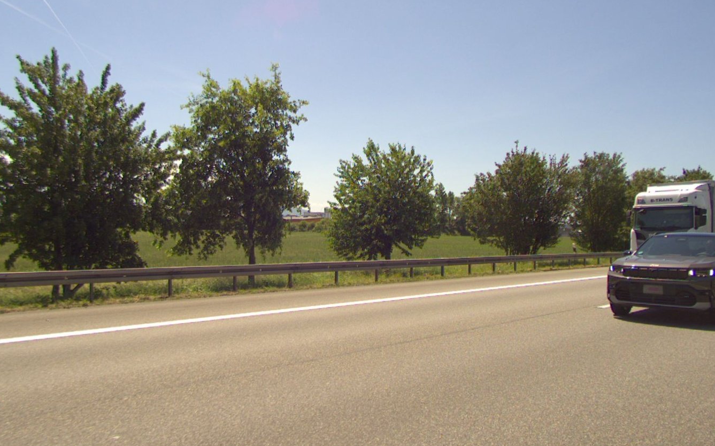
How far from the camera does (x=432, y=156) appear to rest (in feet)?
95.1

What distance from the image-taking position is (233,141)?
1895 cm

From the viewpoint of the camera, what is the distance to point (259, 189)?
18573 mm

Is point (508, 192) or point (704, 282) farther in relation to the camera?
point (508, 192)

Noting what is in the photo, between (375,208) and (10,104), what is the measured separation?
16.0m

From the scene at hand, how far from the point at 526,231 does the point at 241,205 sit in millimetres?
20780

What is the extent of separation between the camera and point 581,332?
8541 millimetres

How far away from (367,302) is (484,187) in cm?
2284

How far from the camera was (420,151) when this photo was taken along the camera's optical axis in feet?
90.0

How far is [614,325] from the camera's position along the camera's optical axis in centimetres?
950

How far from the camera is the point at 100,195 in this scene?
604 inches

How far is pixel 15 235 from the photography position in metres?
14.3

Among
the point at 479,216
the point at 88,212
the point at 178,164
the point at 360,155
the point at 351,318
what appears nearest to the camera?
the point at 351,318

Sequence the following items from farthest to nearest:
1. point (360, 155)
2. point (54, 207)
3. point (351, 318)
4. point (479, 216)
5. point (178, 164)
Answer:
point (479, 216) > point (360, 155) > point (178, 164) > point (54, 207) > point (351, 318)

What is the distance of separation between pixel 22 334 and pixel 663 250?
1289cm

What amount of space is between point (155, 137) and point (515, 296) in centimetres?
1099

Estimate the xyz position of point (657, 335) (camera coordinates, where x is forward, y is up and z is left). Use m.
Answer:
(8.48, -1.64, -4.51)

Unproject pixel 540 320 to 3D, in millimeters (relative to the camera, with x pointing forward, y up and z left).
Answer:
(9744, -1679, -3221)

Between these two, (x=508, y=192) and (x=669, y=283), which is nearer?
(x=669, y=283)

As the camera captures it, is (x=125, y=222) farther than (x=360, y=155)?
No

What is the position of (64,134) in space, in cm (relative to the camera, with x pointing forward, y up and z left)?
(1399, 236, 807)

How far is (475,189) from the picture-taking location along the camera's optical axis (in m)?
37.8

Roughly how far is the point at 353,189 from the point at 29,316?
59.6 ft
